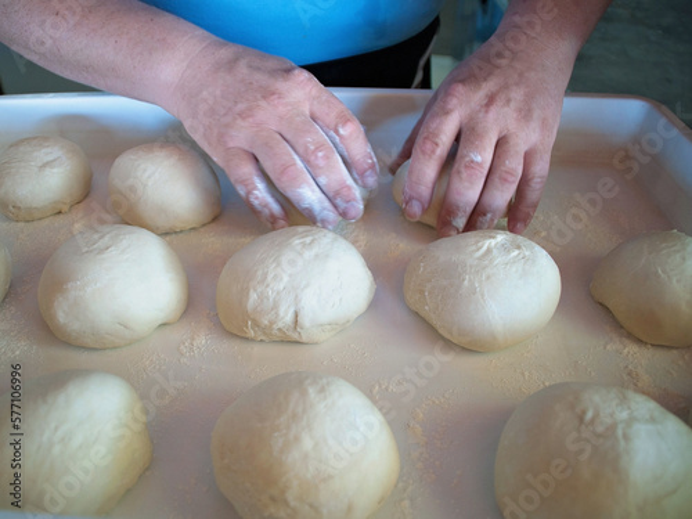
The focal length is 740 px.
Operator: What's the distance from my viewpoint to the round dough ball @ (x=294, y=287) in centimetres? Round it. Leave out the unit.
Robot: 47
Operator: Grasp planning: width of the round dough ball @ (x=294, y=287) in centimetres? Round it. Leave out the unit.
Robot: 10
